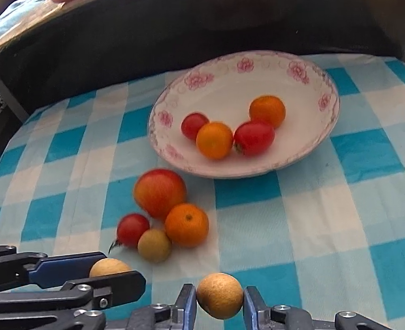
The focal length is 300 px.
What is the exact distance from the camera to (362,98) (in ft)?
0.92

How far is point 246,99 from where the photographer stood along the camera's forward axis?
0.31 meters

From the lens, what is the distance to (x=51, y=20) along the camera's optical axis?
1.061ft

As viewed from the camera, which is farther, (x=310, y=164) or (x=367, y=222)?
(x=310, y=164)

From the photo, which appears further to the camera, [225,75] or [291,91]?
[225,75]

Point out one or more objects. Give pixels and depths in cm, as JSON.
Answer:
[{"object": "blue-and-white checked cloth", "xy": [357, 225], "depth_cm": 19.9}]

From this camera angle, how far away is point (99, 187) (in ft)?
0.99

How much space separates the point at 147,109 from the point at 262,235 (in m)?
0.22

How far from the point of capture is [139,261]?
0.23 m

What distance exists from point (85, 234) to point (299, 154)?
203 millimetres

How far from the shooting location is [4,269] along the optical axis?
13.5cm

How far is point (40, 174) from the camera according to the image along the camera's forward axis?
0.34 meters

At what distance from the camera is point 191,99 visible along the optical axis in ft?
1.08

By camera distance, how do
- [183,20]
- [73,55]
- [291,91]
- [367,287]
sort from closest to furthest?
[367,287], [291,91], [183,20], [73,55]

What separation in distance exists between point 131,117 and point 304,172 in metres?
0.22

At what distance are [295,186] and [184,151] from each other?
4.15 inches

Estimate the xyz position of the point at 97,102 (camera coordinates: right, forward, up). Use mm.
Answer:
(-149, 411, 94)

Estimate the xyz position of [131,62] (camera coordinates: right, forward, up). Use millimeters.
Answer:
(-97, 392, 143)
